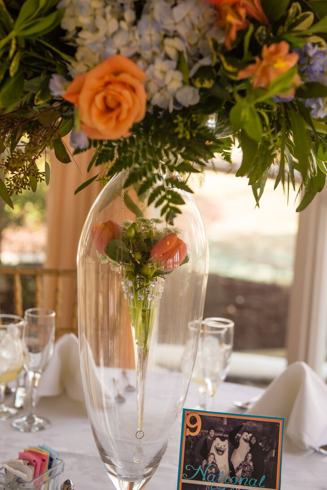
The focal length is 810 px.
Operator: Say the depth of the orange rose located at (110, 98). Use a full sentence.
Robot: The orange rose located at (110, 98) appears at a camera distance of 0.867 m.
Operator: In terms of distance to the camera, which is greater: the small bouquet inside vase located at (140, 278) or the champagne flute located at (37, 362)? Use a full sentence.
Robot: When the small bouquet inside vase located at (140, 278) and the champagne flute located at (37, 362) are compared by camera distance, the farther is the champagne flute.
Operator: Depth estimate for the white cloth napkin located at (63, 370), please. Use a full sentence.
Robot: The white cloth napkin located at (63, 370) sits 1.398 m from the camera.
Operator: I'm trying to figure out how much farther back point (289, 389) is than point (96, 252). Any idea? Use a full sentence.
Robot: Relative to the camera, point (289, 389) is deeper than point (96, 252) by 0.286 m.
Operator: Tell me how far into the scene point (126, 256) sits, measured from the camera. Tell me briefly.
Robot: Measured from the camera, point (126, 256) is 0.999 m away.
Operator: Estimate the distance between the camera and point (89, 353). Tell me briefly.
Robot: Measured from the camera, point (89, 353) is 1.034 m away.
